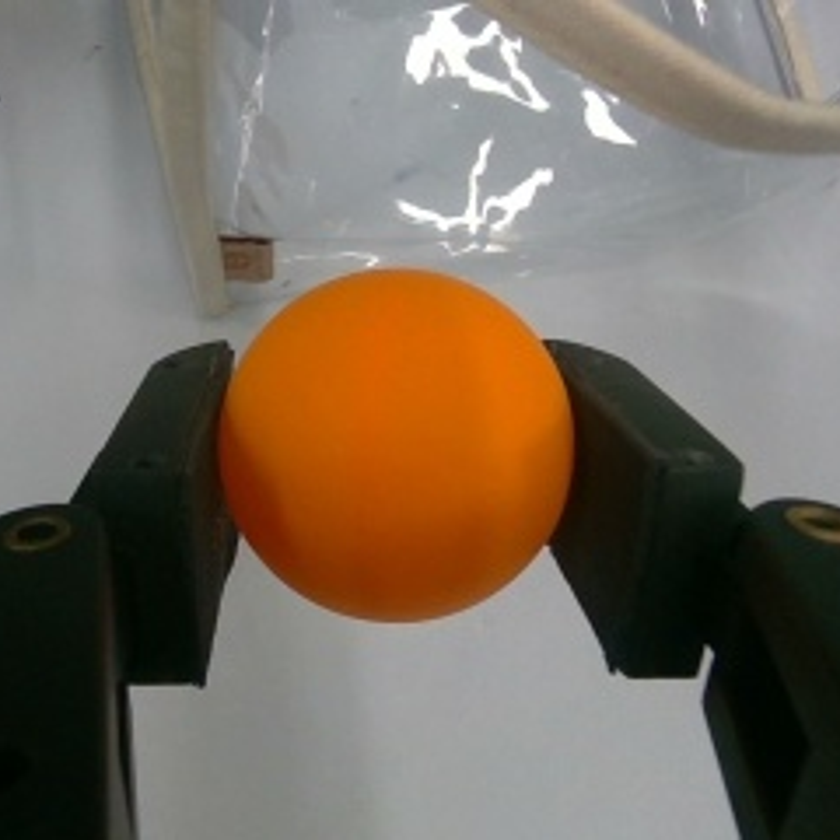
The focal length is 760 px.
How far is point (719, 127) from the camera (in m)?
0.090
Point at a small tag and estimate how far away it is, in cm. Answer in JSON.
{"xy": [246, 253], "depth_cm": 24.9}
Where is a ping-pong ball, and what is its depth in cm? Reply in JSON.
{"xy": [397, 428], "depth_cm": 8.5}
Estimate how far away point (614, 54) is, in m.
0.089
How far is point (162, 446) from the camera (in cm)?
8.2
